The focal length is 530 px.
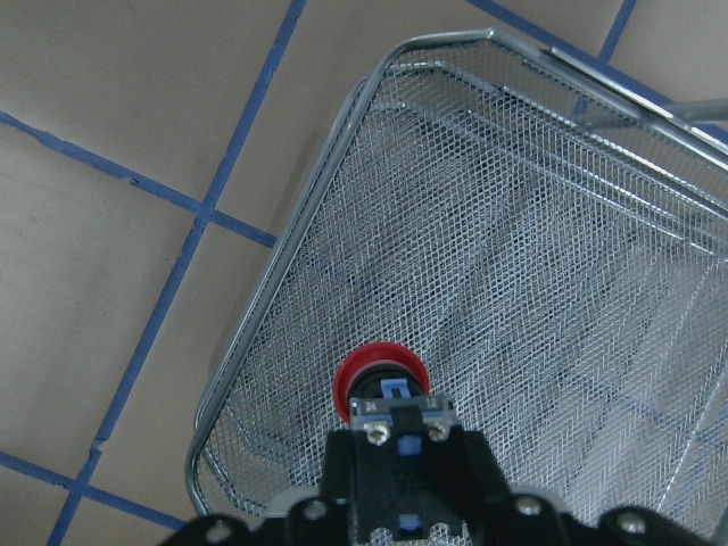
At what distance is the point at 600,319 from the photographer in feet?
1.413

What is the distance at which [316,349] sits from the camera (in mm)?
406

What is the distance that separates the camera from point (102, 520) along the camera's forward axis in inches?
16.38

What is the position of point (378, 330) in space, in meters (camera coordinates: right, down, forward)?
(0.009, 0.044, 0.409)

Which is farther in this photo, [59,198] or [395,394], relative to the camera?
[59,198]

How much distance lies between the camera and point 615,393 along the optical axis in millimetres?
437

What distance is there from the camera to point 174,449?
417 millimetres

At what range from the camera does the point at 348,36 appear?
0.404 m

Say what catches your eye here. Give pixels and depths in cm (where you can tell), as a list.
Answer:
- button (378, 370): 20.3 cm
- shelf (286, 233)

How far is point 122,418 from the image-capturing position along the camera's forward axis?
41.1 centimetres

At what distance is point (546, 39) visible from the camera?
0.418m

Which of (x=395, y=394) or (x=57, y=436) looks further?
(x=57, y=436)

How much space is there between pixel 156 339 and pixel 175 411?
59 mm

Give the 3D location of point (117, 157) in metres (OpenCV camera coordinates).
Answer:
(-0.185, -0.086, 0.394)

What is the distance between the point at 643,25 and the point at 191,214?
15.38 inches

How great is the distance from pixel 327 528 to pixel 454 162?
334mm

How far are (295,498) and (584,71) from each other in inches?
8.39

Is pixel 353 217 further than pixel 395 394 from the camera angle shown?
Yes
